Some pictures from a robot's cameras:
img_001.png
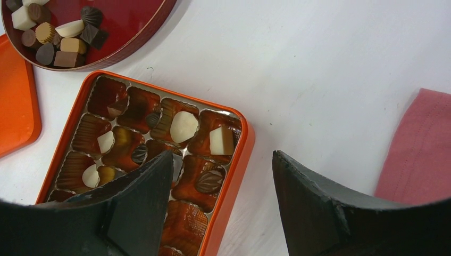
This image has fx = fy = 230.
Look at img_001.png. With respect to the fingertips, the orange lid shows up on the left side of the frame.
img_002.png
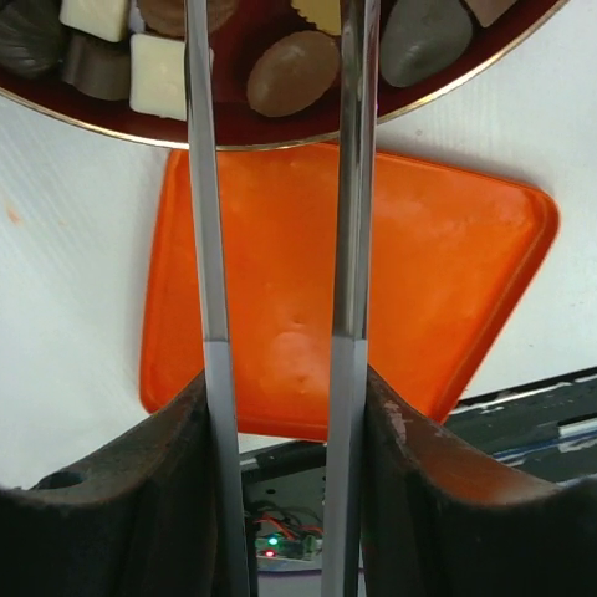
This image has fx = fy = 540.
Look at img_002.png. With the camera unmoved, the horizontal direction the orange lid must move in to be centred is left.
